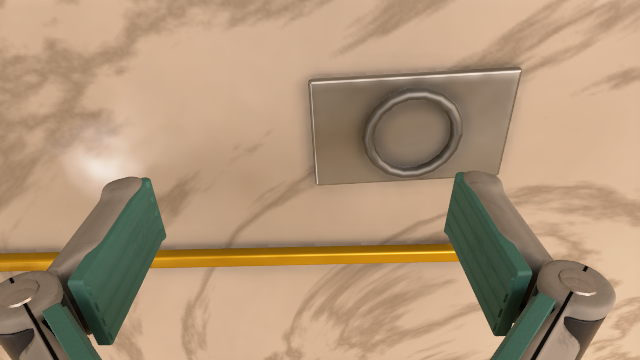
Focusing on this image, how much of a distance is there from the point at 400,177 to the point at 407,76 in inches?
2.07

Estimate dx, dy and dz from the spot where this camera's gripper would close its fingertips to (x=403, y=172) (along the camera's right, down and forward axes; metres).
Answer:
(0.048, -0.012, 0.075)

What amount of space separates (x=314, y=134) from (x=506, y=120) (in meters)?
0.096

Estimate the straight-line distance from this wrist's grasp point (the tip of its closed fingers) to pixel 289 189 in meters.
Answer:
0.091

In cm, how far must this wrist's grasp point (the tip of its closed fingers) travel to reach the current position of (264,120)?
8.0

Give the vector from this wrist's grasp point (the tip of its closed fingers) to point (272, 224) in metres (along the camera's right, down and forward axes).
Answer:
(-0.023, 0.019, 0.104)

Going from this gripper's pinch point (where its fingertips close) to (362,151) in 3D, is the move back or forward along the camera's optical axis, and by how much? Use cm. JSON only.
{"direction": "forward", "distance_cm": 7.3}

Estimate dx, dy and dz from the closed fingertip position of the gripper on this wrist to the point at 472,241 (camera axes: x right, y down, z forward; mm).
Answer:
(49, 10, -19)

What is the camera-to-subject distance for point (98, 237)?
103mm

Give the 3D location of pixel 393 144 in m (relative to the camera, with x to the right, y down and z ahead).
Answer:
(0.038, -0.018, 0.208)

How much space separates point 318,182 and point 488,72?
0.099m

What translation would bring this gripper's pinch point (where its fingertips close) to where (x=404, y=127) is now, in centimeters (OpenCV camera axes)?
(4.7, -3.4, 6.6)

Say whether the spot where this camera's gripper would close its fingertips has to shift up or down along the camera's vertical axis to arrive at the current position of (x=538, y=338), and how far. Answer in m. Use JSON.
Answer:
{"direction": "down", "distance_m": 0.023}

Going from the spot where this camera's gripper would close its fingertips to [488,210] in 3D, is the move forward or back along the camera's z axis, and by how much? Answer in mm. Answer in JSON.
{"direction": "back", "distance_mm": 24}

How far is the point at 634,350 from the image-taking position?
1.045 ft

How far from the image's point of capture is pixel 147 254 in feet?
0.413

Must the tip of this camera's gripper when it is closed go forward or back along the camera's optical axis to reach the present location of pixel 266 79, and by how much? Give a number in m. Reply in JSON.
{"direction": "forward", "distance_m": 0.055}

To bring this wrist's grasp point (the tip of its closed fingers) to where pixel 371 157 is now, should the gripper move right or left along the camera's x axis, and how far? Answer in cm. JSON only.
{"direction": "right", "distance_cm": 3.1}

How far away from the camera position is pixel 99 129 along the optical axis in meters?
0.204

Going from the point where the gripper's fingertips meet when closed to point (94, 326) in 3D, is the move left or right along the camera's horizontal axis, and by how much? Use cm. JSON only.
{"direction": "left", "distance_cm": 5.1}
